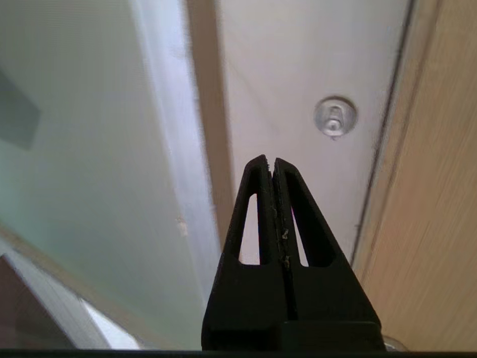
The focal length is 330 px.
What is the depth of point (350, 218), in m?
0.478
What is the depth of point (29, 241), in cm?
55.7
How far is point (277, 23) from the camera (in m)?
0.356
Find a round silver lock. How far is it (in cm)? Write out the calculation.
Position in the image: (334, 116)
Edges: (316, 125), (353, 106)
Size in pixels = sqrt((353 - 316)**2 + (125 - 106)**2) = 42 px
Actual size ~ 4.9 cm
Depth = focal length * actual size / size in pixels = 330 * 4.9 / 42 = 38.5 cm
